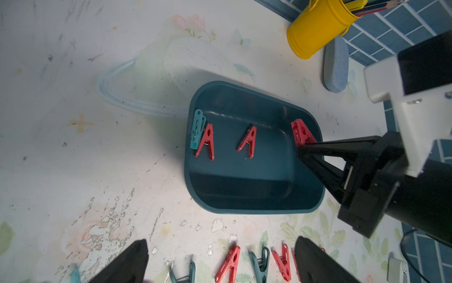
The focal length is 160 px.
If this photo were flipped horizontally, would the red peg at pixel x=250, y=138 appear on the right or left side of the gripper?
left
Would nudging the teal clothespin at pixel x=261, y=267 a little to the left in the camera's view make the gap between the teal clothespin at pixel x=261, y=267 and the gripper larger or smaller?
smaller
